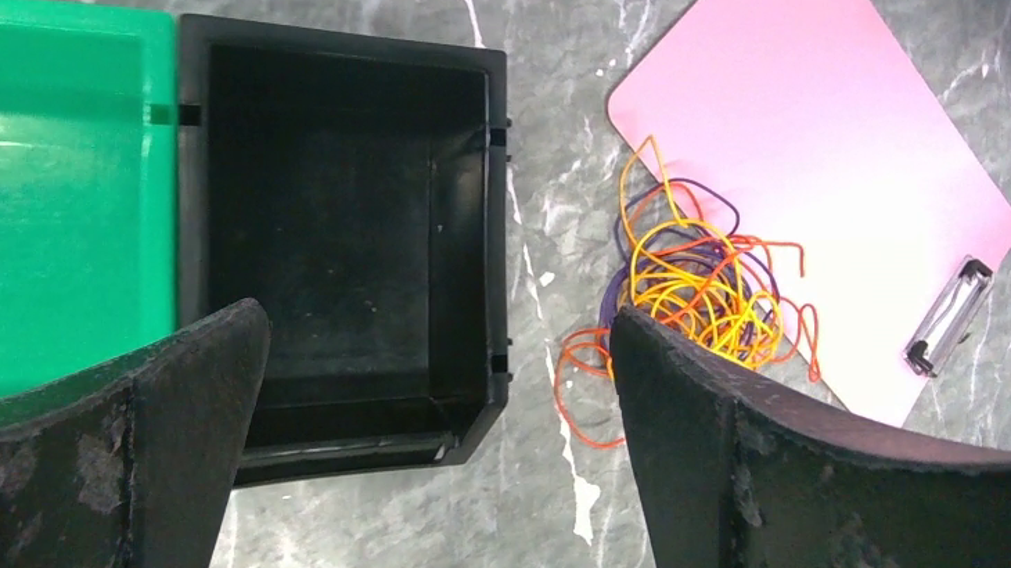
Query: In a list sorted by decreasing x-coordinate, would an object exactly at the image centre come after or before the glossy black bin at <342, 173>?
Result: before
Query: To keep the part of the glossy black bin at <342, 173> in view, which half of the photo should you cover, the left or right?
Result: right
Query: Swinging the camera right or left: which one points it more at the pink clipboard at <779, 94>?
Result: right
